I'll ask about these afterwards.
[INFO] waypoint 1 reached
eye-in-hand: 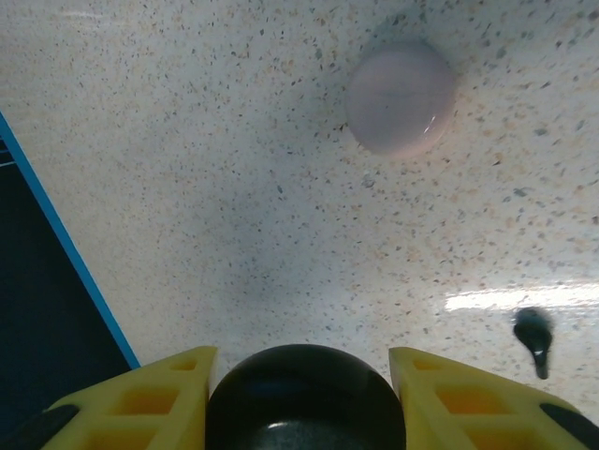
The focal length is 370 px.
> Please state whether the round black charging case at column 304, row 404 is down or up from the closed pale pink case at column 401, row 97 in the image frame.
down
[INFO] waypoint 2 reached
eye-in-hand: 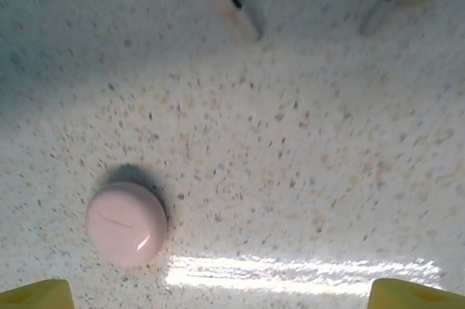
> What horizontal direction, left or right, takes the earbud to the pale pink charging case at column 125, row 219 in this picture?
left
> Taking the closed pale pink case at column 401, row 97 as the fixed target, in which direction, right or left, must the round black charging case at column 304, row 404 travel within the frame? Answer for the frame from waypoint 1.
right
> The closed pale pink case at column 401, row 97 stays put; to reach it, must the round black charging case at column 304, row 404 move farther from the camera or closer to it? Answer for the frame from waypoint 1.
farther
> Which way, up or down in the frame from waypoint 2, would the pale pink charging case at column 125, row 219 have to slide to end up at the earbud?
up
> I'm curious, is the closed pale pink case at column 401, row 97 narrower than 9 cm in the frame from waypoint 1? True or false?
true
